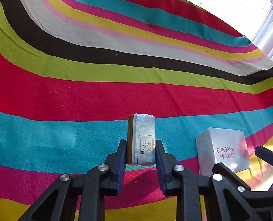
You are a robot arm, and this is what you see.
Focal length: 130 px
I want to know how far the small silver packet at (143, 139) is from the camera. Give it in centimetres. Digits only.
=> 11
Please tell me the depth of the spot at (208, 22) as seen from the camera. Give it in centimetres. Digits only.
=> 36
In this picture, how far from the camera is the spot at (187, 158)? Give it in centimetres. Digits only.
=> 15
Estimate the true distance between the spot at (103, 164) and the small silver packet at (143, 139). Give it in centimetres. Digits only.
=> 4
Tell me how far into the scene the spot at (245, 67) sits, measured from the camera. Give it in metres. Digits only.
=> 0.35
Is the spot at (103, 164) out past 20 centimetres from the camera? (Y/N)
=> N
